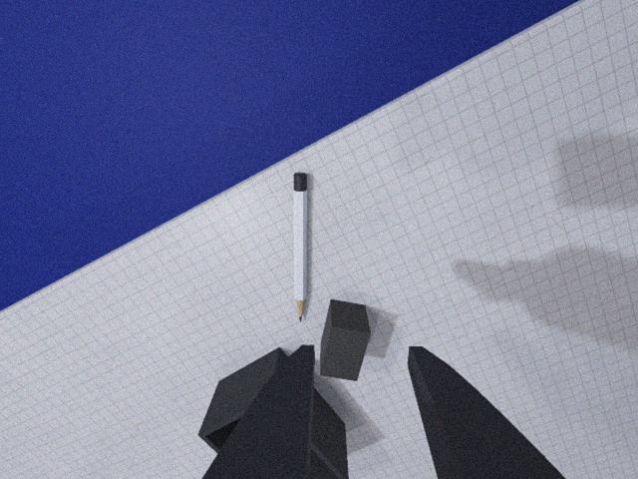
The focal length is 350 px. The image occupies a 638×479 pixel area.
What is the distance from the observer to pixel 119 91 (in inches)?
33.50

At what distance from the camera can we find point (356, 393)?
0.311 metres

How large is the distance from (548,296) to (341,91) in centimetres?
71.0

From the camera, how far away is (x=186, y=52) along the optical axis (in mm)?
819

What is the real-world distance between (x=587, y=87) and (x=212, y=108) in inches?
31.77

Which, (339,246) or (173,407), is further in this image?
(173,407)

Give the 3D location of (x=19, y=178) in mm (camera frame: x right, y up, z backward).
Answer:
(-803, 164, -931)

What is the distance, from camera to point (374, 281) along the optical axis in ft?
0.890

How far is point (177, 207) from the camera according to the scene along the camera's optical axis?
952mm

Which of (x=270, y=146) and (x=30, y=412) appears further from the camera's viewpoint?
(x=270, y=146)

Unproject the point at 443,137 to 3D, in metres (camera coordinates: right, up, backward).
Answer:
(0.083, 0.068, -0.232)

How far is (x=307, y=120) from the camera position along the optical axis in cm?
86.7

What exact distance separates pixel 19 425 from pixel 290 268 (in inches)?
12.29

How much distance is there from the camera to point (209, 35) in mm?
805

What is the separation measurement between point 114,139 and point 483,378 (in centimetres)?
96.9

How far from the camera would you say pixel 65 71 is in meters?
0.837

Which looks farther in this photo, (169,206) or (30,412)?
(169,206)
